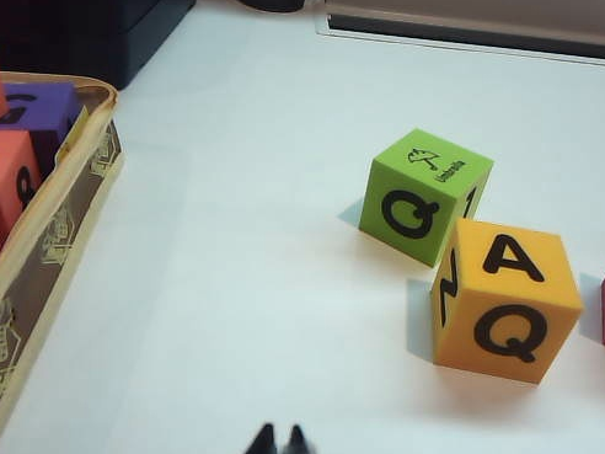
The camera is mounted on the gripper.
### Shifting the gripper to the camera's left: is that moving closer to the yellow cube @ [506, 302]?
No

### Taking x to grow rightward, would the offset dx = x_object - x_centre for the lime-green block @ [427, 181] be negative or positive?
Positive

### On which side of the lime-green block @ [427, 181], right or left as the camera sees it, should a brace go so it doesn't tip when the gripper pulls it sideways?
Left

